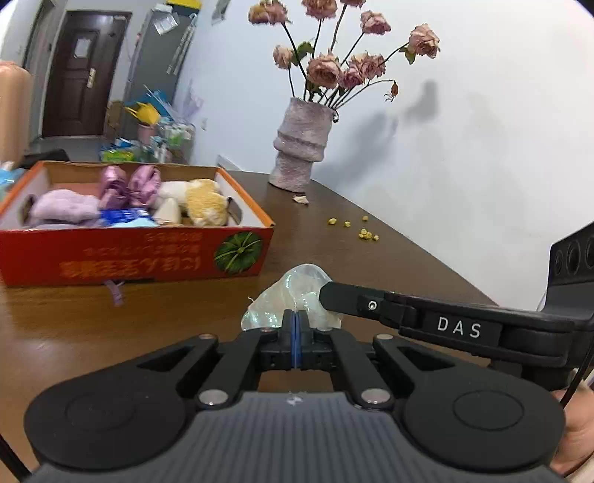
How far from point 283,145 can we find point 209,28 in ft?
6.900

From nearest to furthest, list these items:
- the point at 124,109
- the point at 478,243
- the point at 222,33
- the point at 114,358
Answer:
the point at 114,358
the point at 478,243
the point at 222,33
the point at 124,109

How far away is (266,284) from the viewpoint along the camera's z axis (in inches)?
13.46

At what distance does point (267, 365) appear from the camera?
0.091 metres

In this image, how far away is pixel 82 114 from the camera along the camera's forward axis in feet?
9.872

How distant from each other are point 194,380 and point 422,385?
0.202 feet

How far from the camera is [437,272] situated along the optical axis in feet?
1.810

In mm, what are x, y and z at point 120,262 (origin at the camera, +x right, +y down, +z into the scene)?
(-175, 14, 237)

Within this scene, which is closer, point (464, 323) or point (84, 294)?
point (464, 323)

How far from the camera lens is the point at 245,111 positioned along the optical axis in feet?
4.363

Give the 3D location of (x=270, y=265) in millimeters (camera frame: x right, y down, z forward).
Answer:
(-36, 24, 383)

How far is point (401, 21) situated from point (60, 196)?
3.135ft

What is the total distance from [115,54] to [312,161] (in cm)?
447.0

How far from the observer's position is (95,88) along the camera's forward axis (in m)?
2.910

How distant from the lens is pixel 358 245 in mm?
542

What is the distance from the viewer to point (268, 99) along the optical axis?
1.172 m

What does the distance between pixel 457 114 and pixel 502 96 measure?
138mm

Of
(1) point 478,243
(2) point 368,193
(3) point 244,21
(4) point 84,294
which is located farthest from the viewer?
(3) point 244,21

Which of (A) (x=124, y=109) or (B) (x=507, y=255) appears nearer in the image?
(B) (x=507, y=255)

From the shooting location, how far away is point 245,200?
1.258 feet

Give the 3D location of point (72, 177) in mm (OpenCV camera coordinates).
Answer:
(-359, -114, 327)

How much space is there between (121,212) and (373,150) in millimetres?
683

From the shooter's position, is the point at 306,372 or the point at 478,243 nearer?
the point at 306,372
